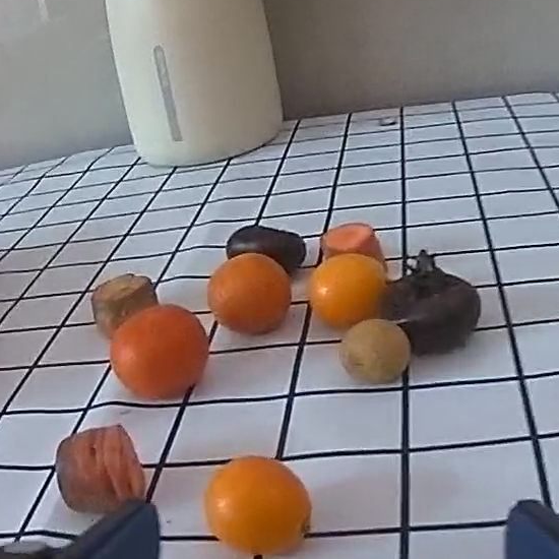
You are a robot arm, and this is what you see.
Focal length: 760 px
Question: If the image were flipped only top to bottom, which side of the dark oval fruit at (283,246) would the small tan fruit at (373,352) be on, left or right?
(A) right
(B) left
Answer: A

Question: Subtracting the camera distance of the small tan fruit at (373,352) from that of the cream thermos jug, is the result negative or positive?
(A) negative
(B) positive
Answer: B

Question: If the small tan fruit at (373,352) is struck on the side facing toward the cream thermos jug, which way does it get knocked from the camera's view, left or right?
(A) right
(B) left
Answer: A

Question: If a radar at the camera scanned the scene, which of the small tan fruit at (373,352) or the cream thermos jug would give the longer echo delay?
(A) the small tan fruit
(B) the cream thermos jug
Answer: B

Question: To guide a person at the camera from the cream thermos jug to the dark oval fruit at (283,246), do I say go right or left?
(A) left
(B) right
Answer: B

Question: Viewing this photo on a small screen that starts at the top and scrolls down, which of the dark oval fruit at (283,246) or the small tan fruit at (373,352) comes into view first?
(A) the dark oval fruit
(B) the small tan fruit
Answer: A

